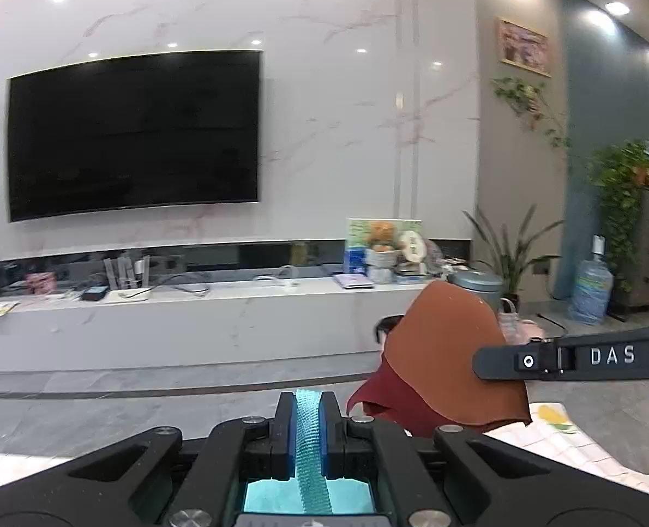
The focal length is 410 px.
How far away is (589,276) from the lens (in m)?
2.219

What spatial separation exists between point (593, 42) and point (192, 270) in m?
3.001

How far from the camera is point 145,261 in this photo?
170.4 cm

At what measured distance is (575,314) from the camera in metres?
2.329

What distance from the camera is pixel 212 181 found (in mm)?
1666

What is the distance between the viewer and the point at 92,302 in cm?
152.6

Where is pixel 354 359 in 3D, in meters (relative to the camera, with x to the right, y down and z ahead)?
(0.133, 0.423, 1.770)

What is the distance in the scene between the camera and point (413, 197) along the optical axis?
201.1cm

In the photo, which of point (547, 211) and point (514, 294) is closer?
point (514, 294)

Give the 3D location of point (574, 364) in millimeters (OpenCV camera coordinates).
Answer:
(131, 49, 180)

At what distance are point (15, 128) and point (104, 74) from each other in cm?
48.1

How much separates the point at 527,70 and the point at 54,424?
114.84 inches

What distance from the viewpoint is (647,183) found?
2160 millimetres

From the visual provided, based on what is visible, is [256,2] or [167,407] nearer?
[167,407]

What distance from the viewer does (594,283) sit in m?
2.196

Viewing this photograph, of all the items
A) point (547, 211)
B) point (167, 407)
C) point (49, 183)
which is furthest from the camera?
point (547, 211)

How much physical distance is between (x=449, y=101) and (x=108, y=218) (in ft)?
5.779

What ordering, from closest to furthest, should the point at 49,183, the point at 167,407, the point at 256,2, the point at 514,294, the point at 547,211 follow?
the point at 167,407 → the point at 49,183 → the point at 256,2 → the point at 514,294 → the point at 547,211

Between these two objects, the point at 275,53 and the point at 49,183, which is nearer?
the point at 49,183

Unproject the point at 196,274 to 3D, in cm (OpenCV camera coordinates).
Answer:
(-59.2, 4.4, 182.2)

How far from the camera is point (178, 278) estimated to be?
1790 millimetres

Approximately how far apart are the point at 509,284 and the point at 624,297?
1124 millimetres

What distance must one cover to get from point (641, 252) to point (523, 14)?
173.1cm
